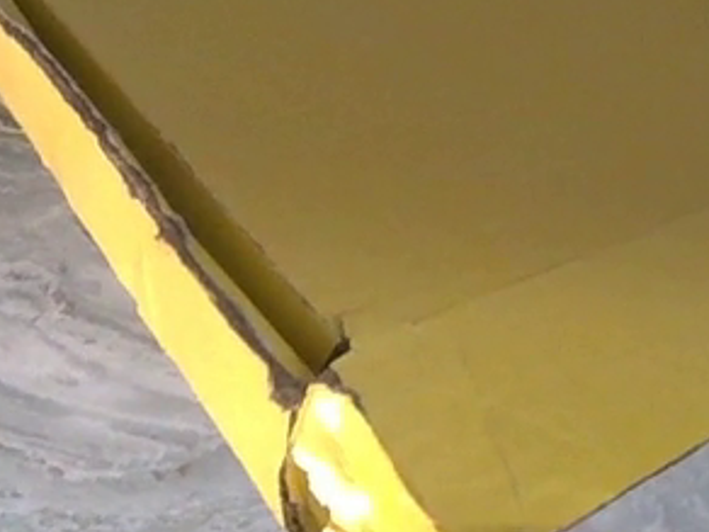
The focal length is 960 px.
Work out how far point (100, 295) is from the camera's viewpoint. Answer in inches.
The depth of point (100, 295) is 9.7 inches.
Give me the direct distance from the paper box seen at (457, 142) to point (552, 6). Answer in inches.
The estimated distance from point (552, 6) to the paper box seen at (457, 142) is 2.2 inches.
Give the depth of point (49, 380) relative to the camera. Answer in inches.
The camera is separated from point (49, 380) by 9.8 inches.
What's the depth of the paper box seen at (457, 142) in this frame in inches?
The paper box seen at (457, 142) is at a depth of 5.8 inches.
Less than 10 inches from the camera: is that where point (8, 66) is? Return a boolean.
true
